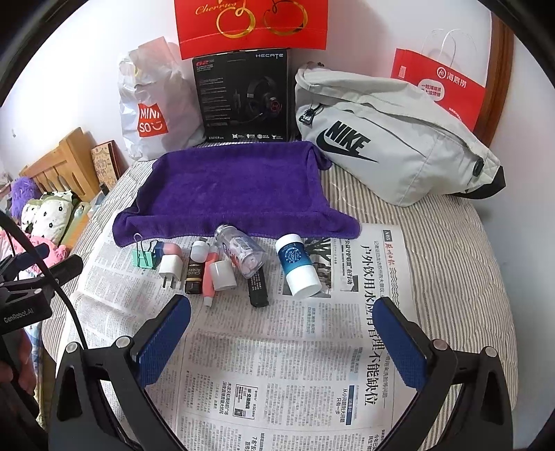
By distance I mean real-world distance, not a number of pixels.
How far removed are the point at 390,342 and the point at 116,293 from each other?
34.4 centimetres

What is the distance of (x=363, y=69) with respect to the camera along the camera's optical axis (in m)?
0.366

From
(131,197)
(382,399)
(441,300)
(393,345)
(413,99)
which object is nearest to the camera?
(393,345)

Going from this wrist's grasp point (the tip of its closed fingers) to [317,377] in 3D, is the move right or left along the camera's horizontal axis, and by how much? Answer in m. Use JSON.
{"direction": "right", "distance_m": 0.036}

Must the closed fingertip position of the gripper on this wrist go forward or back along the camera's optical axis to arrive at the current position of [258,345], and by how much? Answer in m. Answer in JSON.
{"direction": "forward", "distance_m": 0.072}

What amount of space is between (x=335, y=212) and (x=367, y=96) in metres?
0.245

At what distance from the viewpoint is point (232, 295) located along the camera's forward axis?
25.5 centimetres

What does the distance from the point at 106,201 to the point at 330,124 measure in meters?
0.539

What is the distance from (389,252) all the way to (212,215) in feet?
0.845

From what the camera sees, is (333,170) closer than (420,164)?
No

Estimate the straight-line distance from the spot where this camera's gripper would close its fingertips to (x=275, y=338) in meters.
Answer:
0.110

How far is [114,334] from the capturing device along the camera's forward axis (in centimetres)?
19.4

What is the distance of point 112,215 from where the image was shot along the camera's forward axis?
34.9cm

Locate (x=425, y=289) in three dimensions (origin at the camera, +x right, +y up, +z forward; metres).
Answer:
(0.205, -0.077, 0.247)

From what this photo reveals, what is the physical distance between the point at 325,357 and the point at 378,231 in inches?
7.82

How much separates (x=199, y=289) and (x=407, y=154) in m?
0.354

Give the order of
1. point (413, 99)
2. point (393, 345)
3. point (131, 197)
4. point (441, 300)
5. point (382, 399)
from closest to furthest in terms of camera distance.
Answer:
point (393, 345) → point (382, 399) → point (441, 300) → point (413, 99) → point (131, 197)

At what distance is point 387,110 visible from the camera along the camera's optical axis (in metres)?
0.282

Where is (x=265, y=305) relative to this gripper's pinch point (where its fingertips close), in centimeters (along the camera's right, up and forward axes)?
(-2.0, -4.5, 11.2)

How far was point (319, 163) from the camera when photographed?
404mm

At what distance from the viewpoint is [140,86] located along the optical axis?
0.277 meters

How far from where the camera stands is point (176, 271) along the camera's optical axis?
0.256 meters

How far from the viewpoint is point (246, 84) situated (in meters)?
0.367

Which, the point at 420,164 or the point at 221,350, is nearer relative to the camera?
the point at 221,350

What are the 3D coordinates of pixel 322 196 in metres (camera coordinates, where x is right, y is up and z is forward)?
(0.060, 0.058, 0.309)

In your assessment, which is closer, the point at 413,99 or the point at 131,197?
the point at 413,99

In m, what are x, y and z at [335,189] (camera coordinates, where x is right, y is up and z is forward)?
(0.097, 0.084, 0.374)
